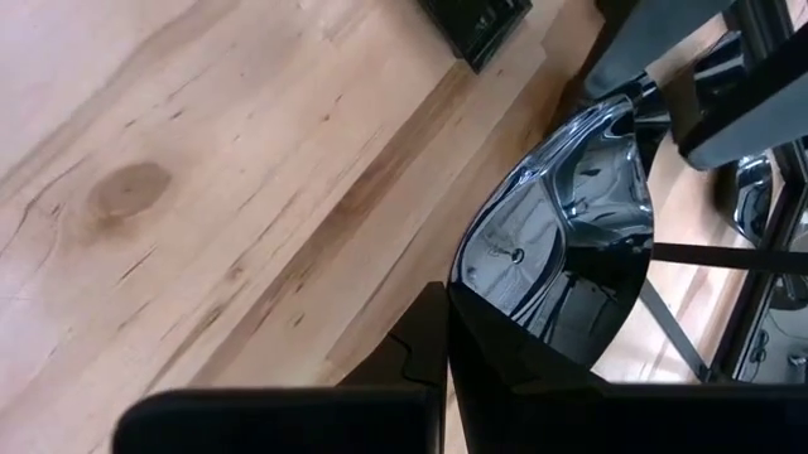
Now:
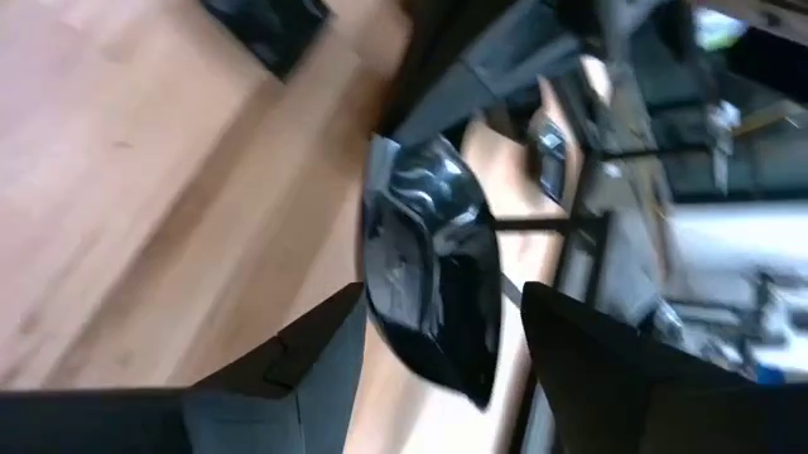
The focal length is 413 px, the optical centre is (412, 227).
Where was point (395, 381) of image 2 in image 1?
hidden
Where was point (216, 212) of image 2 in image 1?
[394, 193]
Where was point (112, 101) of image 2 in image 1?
[325, 77]
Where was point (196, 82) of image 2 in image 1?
[395, 65]
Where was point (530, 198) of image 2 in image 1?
[711, 230]
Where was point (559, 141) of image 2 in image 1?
[763, 167]
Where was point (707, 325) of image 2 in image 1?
out of view
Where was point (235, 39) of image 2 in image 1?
[434, 26]
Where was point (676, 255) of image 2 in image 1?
out of view
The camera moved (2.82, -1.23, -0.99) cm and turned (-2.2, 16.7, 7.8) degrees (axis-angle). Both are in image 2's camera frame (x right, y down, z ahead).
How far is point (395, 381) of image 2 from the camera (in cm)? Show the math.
Same point in image 1: hidden, so can't triangulate
Estimated depth ≈ 30.7 cm
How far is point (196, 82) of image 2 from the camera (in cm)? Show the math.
Same point in image 1: (395, 65)
Lens distortion: small
Corrected for the turn = (395, 65) rotated by (2.2, -16.7, -7.8) degrees = (243, 48)
Disparity in x = 243 − 196 = 47 px
Pixels from centre = 243 − 412 = -169 px
Depth = (focal length × move right − pixels from centre × move ahead) / disparity = (413 × 2.82 − (-169) × (-0.99)) / 47 = (1164.66 − 167.31) / 47 = 997.35 / 47 = 21.2 cm
